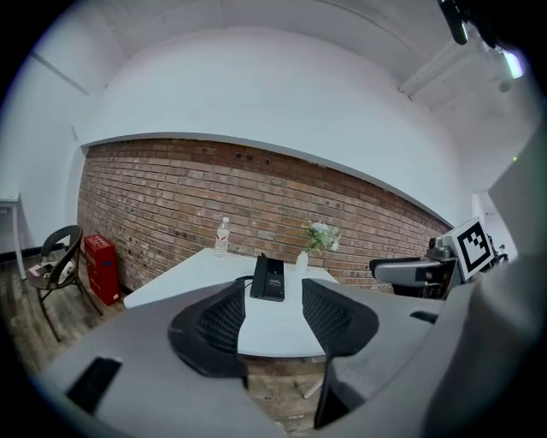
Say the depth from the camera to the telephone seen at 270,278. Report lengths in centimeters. approximately 46.7 cm
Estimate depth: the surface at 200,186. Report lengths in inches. approximately 30.4 in
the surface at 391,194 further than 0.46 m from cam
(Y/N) Y
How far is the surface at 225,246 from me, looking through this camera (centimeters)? approximately 66.9 cm
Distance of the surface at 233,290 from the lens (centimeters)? approximately 8.5 cm
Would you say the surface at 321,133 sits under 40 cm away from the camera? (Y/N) N
